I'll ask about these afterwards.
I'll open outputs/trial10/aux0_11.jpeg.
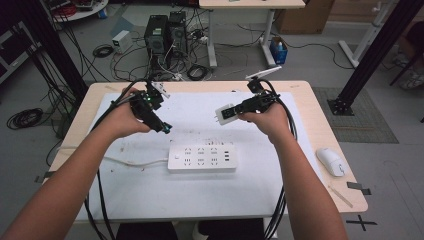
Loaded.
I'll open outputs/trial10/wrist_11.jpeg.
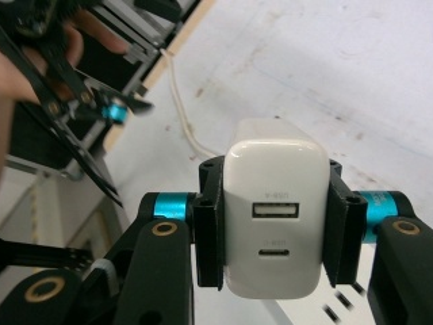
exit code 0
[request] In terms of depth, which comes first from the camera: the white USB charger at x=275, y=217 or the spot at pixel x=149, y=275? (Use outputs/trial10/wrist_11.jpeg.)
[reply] spot at pixel x=149, y=275
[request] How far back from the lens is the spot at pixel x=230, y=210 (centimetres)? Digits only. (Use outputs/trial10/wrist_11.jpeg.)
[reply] 8.7
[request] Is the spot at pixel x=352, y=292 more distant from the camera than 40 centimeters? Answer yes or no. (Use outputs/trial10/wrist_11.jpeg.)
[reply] No
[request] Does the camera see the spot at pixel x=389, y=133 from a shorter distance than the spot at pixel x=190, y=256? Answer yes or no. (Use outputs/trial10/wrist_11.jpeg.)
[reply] No
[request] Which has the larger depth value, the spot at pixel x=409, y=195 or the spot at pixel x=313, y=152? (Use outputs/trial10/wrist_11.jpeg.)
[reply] spot at pixel x=409, y=195
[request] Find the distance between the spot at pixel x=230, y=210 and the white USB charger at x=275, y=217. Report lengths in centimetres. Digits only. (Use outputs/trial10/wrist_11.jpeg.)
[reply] 1.3
